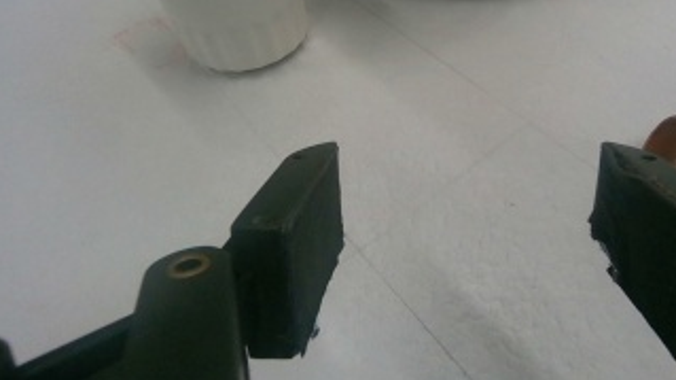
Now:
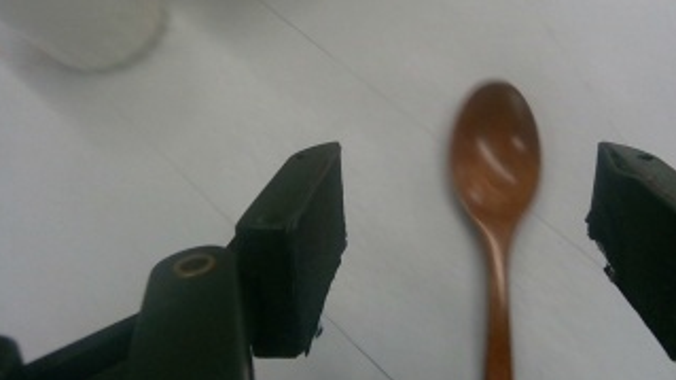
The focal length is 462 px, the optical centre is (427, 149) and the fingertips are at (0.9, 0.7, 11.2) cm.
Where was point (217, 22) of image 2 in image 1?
[357, 47]
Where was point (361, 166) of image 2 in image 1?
[498, 182]
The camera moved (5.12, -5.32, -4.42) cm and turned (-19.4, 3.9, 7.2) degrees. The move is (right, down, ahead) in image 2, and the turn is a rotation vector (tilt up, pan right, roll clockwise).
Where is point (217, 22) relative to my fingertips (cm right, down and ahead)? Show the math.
Match in image 1: (357, 47)
Lens distortion: small
Corrected for the turn = (357, 47) rotated by (19.4, -3.9, -7.2) degrees = (286, -127)
Disparity in y = -127 - 22 = -149 px
Pixels from centre = -127 - 149 = -276 px
Depth = (focal length × move down - pixels from centre × move ahead) / disparity = (462 × (-5.32) - (-276) × (-4.42)) / (-149) = (-2457.84 - 1219.92) / (-149) = -3677.76 / (-149) = 24.7 cm
Right of the camera = (x - centre x) × depth / focal length = (217 - 427) × 24.7 / 462 = -11.2 cm
Down from the camera = (y - centre y) × depth / focal length = (22 - 149) × 24.7 / 462 = -6.8 cm
From the fingertips = (right, down, depth) - fingertips = (-11.2, -6.8, 24.7) - (0.9, 0.7, 11.2) = (-12.1, -7.5, 13.5) cm
Would closing now pinch that exact spot? no
